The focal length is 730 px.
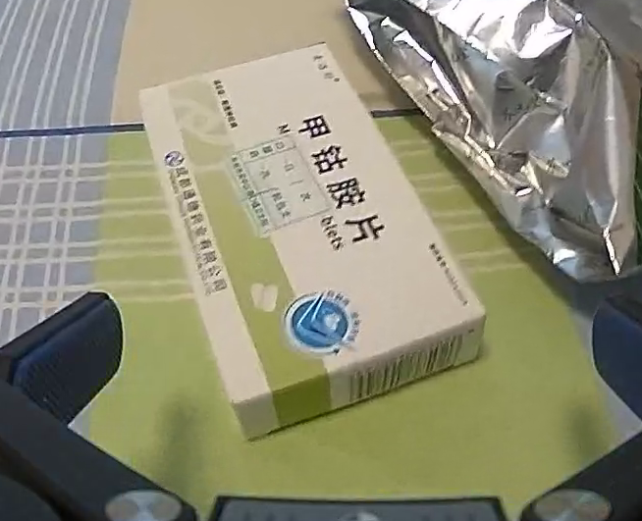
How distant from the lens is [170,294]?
0.223 m

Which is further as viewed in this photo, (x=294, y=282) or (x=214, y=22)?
(x=214, y=22)

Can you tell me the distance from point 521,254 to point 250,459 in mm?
108

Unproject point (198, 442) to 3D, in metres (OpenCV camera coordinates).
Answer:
(-0.033, 0.051, 0.197)

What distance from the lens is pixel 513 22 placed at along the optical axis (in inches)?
9.21

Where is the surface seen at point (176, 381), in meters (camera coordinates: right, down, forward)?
(-0.041, 0.035, 0.207)

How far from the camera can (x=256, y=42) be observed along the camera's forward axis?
28.8cm

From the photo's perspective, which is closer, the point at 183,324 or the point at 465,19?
the point at 183,324

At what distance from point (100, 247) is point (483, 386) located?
12.7 centimetres

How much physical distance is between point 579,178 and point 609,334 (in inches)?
3.70

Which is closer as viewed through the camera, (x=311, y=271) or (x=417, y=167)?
(x=311, y=271)

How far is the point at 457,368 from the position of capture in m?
0.210

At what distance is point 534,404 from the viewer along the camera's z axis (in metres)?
0.202

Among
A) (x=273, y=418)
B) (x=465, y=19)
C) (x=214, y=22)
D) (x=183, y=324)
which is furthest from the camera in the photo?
(x=214, y=22)

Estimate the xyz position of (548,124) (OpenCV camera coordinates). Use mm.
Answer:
(72, -42, 222)

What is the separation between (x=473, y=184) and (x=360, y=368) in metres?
0.093

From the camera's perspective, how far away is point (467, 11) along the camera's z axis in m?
0.239

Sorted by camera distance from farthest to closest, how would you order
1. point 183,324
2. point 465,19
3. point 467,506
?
point 465,19, point 183,324, point 467,506

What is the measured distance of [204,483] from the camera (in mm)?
190

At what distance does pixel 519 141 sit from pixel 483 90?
0.024 metres

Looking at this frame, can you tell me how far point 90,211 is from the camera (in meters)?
0.240

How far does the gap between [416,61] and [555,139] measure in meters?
0.061

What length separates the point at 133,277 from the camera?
226 mm
